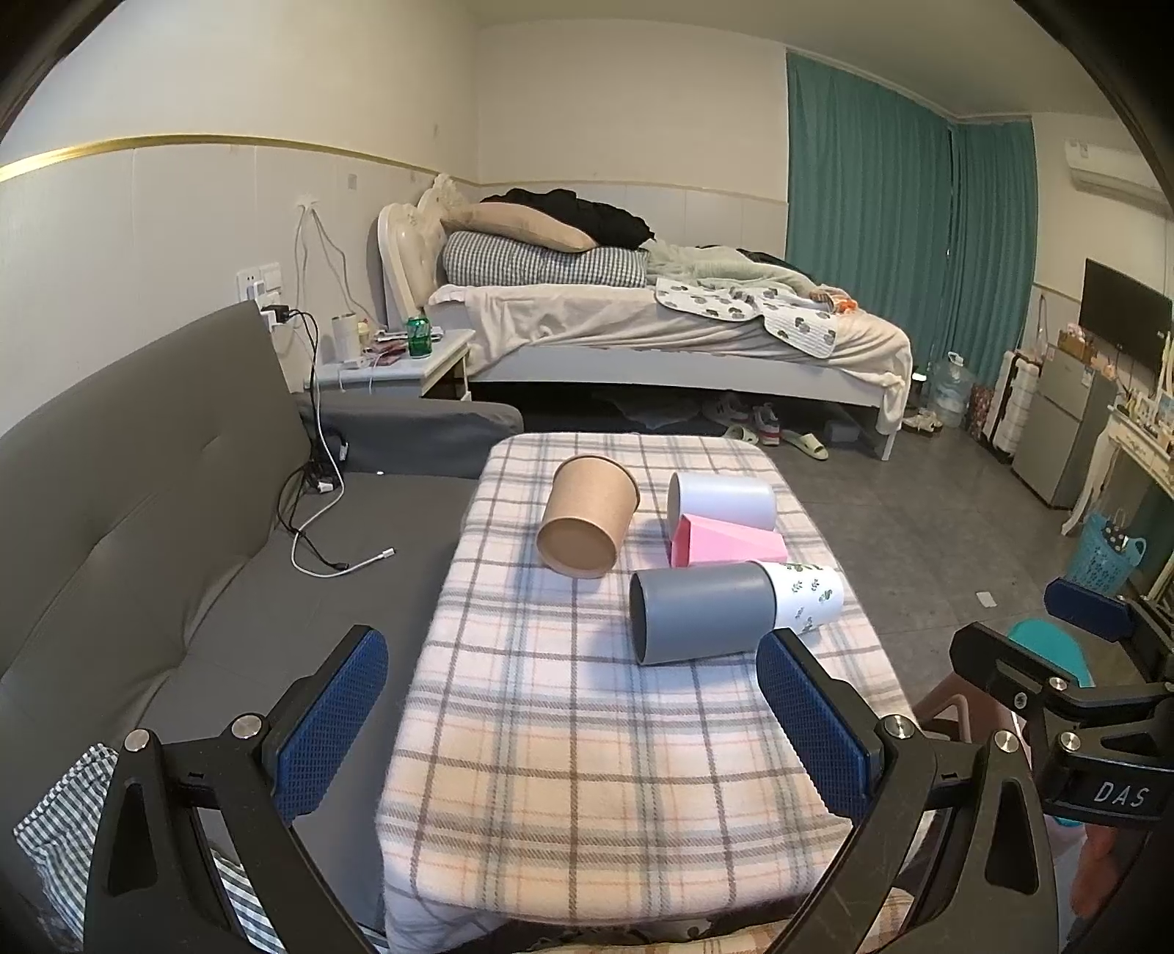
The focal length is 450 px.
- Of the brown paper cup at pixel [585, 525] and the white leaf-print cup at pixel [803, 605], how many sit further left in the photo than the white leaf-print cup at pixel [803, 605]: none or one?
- One.
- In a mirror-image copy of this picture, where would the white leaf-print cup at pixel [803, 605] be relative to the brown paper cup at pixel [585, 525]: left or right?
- Left.
